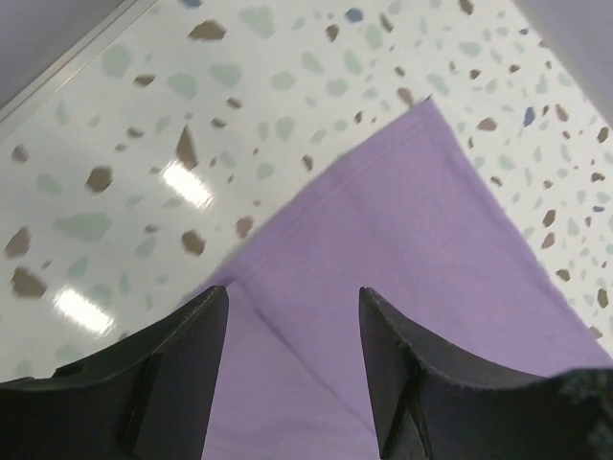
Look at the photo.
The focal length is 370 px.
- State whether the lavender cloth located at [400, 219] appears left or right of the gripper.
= right
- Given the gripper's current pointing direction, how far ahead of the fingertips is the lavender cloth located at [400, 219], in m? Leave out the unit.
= 0.14
